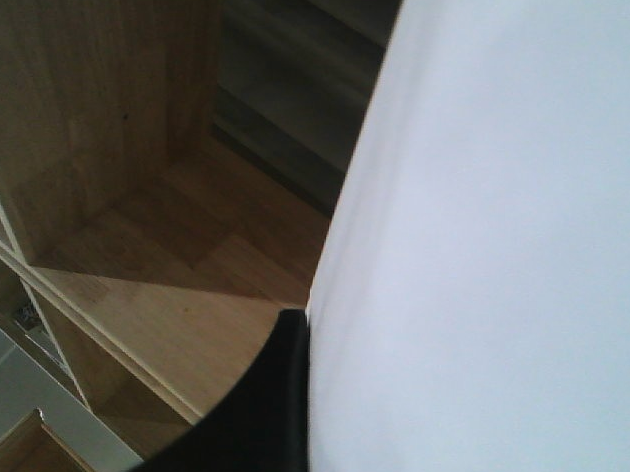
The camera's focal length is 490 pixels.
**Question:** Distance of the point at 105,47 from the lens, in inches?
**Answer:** 17.7 in from the camera.

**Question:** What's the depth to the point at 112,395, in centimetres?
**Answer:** That's 102.7 cm.

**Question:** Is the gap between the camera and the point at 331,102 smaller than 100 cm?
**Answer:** yep

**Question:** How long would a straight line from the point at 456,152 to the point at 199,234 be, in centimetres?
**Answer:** I get 58.3 cm.

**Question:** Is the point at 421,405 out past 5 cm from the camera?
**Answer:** yep

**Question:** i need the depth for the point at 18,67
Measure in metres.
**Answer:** Estimated at 0.390 m.

